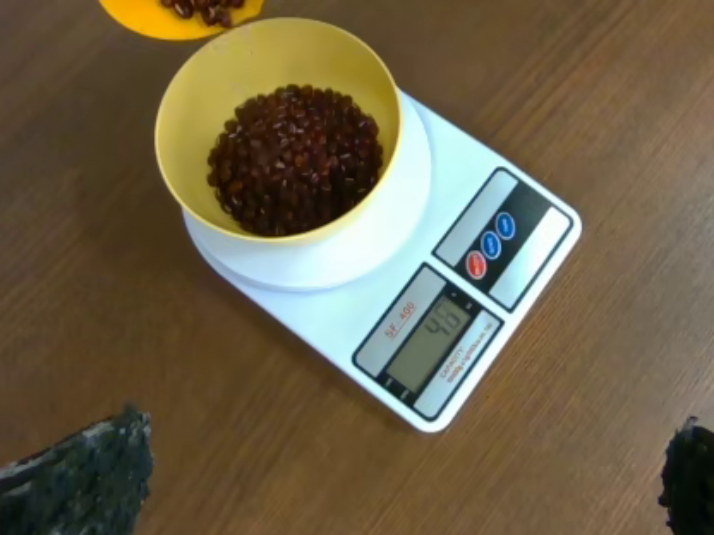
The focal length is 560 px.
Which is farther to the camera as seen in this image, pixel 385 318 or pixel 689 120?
pixel 689 120

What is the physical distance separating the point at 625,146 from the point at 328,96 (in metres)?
0.189

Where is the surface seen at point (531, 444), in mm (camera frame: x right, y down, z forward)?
(96, 98, 299)

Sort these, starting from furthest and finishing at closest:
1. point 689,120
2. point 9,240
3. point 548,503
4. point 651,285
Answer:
point 9,240, point 689,120, point 651,285, point 548,503

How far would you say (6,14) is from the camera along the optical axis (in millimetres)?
420

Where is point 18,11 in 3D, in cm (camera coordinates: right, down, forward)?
(-24.1, -18.4, 42.0)

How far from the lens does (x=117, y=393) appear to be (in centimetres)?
33.5

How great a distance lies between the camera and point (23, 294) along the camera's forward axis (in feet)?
1.177

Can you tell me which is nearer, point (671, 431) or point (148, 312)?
point (671, 431)

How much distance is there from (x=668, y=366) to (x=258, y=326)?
0.237 m

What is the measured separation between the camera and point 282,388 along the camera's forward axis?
323 millimetres

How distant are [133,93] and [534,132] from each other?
0.269 metres

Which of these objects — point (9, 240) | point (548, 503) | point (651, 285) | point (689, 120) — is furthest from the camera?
point (9, 240)

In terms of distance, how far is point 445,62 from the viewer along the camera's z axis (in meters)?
0.368

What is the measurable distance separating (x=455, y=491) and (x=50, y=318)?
25.7 centimetres

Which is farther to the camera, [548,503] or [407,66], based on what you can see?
[407,66]

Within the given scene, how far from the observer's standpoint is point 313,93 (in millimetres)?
318

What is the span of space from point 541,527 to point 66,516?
270 mm

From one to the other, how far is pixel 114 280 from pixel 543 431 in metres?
0.268

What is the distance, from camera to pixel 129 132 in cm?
38.1

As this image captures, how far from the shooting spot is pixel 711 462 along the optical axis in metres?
0.081

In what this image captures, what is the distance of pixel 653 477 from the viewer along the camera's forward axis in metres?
0.287

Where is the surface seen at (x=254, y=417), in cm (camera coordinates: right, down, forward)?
(-5.6, 8.4, 32.1)
